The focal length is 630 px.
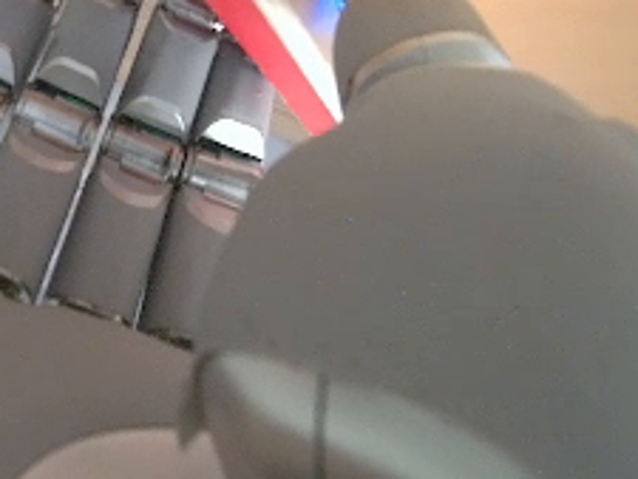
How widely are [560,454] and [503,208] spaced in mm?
18

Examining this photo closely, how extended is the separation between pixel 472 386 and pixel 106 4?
9.3 centimetres

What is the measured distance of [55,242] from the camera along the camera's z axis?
0.101 m

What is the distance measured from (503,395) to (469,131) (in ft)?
0.075

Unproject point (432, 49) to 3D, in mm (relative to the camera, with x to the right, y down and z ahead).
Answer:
(13, -23, 87)

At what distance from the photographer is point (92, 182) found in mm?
106

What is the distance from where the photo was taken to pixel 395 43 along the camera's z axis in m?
0.088

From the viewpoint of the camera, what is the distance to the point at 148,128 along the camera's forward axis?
0.366ft

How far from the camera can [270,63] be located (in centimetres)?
12.2

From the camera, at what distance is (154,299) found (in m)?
0.109

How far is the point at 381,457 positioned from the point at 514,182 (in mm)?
25

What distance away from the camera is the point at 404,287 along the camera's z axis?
56mm

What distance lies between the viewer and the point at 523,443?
2.03 inches

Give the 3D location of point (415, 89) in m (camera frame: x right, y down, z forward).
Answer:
(0.009, -0.015, 0.071)

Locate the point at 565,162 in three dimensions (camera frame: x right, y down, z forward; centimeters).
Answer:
(2.0, -0.7, 6.3)

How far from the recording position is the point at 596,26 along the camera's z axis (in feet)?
0.623

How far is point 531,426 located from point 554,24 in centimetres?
16.1
